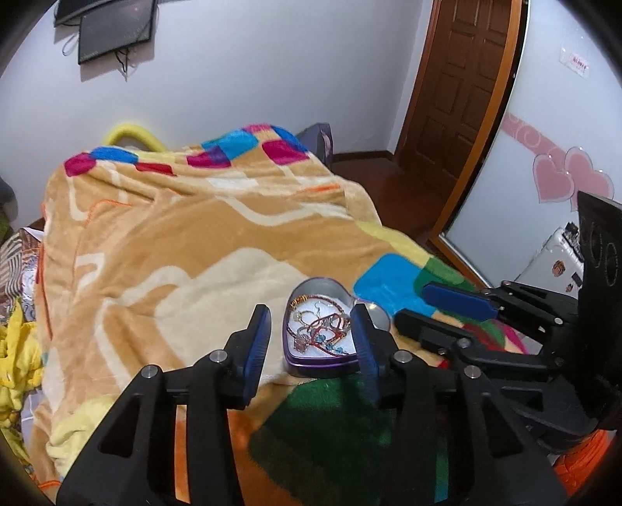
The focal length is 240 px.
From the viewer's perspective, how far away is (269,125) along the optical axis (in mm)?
668

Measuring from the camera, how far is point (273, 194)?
1.620 feet

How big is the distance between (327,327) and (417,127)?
6.668ft

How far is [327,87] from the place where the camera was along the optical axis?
131.5 centimetres

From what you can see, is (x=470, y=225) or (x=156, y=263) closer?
(x=156, y=263)

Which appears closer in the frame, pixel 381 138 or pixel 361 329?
pixel 361 329

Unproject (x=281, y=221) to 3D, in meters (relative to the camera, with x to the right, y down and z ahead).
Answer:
(-0.042, -0.042, 0.334)

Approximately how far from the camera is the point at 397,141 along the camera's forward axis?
1930 millimetres

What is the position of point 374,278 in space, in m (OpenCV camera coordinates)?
(0.077, 0.033, 0.287)

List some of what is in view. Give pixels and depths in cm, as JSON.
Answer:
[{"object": "tan blanket", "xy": [187, 241], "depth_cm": 26.8}, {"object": "brown door", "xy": [463, 89], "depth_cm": 116.9}, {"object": "purple heart-shaped tin", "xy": [323, 364], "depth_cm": 17.5}]

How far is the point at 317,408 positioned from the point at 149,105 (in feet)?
4.513

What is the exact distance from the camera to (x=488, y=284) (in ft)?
3.259

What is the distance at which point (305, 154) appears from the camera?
2.125ft

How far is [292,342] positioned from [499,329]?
289 millimetres

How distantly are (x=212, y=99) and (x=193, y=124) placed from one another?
17.0cm

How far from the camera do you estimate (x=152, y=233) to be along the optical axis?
0.261 m

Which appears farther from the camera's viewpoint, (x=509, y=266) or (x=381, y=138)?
(x=381, y=138)

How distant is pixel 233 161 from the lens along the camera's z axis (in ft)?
1.988
